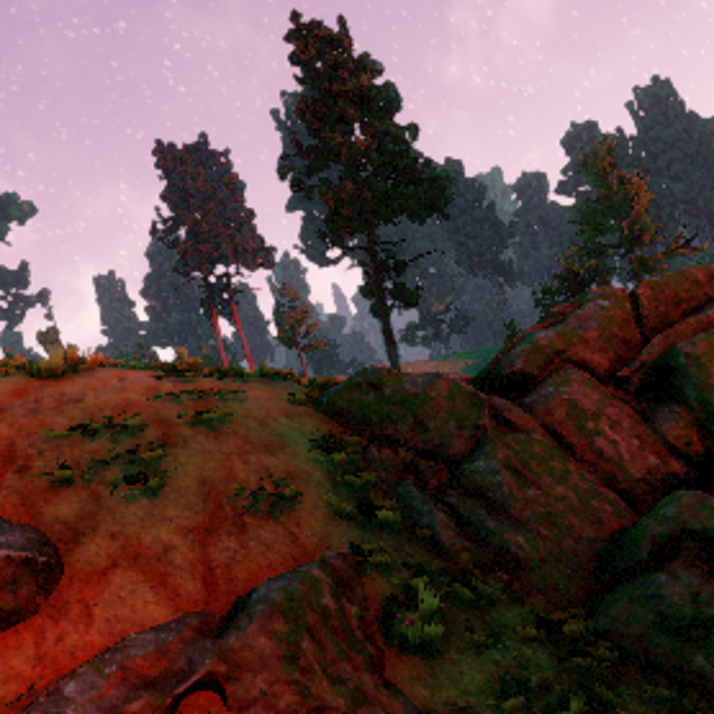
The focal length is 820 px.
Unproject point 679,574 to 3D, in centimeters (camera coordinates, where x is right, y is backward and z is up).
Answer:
(335, -895, -234)

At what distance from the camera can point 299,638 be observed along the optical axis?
724 cm

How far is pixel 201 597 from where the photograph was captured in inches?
304

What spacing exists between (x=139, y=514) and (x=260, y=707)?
254 centimetres

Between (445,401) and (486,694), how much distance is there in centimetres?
441

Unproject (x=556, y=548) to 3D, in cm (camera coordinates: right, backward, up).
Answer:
(231, -990, -231)

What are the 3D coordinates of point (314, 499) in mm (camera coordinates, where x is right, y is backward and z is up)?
(-526, -9500, -1699)

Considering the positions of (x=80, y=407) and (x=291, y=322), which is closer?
(x=80, y=407)

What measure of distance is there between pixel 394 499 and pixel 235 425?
7.49ft

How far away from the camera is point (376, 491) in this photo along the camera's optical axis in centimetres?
1015

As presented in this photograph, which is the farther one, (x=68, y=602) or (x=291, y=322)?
(x=291, y=322)

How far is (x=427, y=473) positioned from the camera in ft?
35.5

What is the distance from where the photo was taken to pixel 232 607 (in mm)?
7696

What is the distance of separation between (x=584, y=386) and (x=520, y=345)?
50.6 inches

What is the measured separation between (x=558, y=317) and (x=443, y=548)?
18.9 feet

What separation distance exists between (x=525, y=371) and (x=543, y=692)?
18.0ft

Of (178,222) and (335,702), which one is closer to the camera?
(335,702)

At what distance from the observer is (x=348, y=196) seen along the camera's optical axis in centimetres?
4297

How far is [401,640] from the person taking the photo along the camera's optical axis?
312 inches

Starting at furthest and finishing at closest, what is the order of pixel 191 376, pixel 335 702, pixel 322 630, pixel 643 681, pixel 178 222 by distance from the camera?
pixel 178 222 → pixel 191 376 → pixel 643 681 → pixel 322 630 → pixel 335 702

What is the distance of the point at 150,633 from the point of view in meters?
7.19

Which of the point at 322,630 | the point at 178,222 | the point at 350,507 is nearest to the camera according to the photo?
the point at 322,630

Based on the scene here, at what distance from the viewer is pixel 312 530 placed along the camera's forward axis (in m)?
8.98
